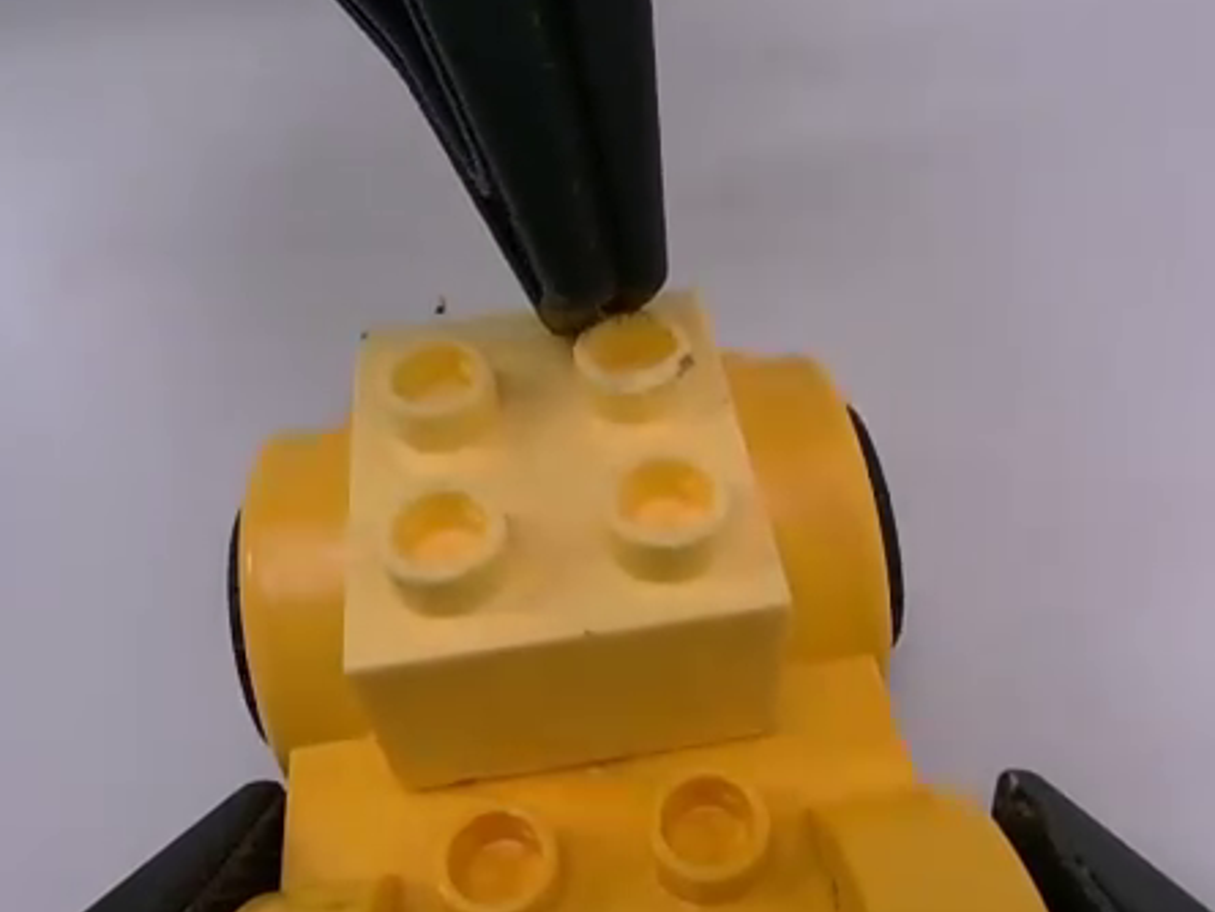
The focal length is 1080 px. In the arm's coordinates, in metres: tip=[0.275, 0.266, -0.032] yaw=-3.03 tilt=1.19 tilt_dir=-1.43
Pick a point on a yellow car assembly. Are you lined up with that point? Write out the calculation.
Yellow car assembly: pixel (847, 722)
Where the gripper would land, going straight down: (639, 839)
Error right in the image ≈ 0.018 m
Error up in the image ≈ 0.005 m
Image right, in the arm's axes = (cos(yaw), sin(yaw)) = (cos(-3.03), sin(-3.03)) = (-0.994, -0.111)
Image up, in the arm's axes = (-sin(yaw), cos(yaw)) = (0.111, -0.994)
Move = error right · image right + error up · image up = 0.018 · (-0.994, -0.111) + 0.005 · (0.111, -0.994) = (-0.017, -0.007) m
New position = tip + move = (0.275, 0.266) + (-0.017, -0.007) = (0.258, 0.259) m
Length of the move = √((-0.017)² + (-0.007)²) = 0.018 m
Lined up (within 0.02 m)? 0.018 < 0.02, so yes
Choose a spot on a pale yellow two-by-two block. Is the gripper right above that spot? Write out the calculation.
Pale yellow two-by-two block: pixel (547, 694)
Where the gripper would land, going straight down: (639, 839)
Error right in the image ≈ -0.006 m
Error up in the image ≈ 0.003 m
Image right, in the arm's axes = (cos(yaw), sin(yaw)) = (cos(-3.03), sin(-3.03)) = (-0.994, -0.111)
Image up, in the arm's axes = (-sin(yaw), cos(yaw)) = (0.111, -0.994)
Move = error right · image right + error up · image up = -0.006 · (-0.994, -0.111) + 0.003 · (0.111, -0.994) = (0.006, -0.002) m
New position = tip + move = (0.275, 0.266) + (0.006, -0.002) = (0.281, 0.264) m
Length of the move = √(0.006² + (-0.002)²) = 0.006 m
Lined up (within 0.02 m)? 0.006 < 0.02, so yes
